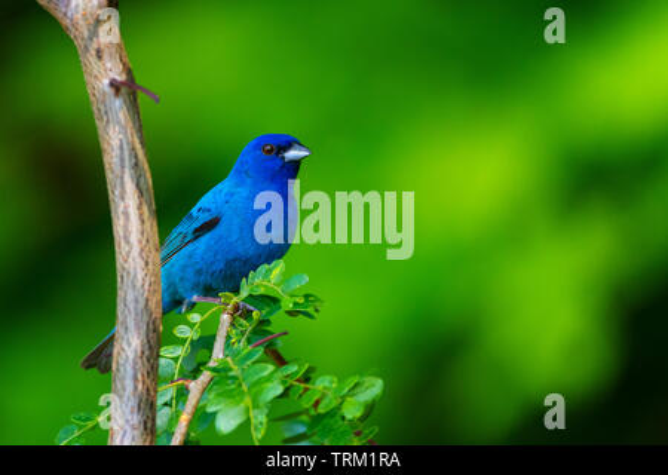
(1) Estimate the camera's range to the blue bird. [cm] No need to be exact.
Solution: around 52 cm
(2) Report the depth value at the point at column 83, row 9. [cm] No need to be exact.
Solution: around 36 cm
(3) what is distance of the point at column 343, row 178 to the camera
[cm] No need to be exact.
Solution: around 61 cm
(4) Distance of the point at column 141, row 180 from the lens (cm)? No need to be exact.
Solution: around 35 cm
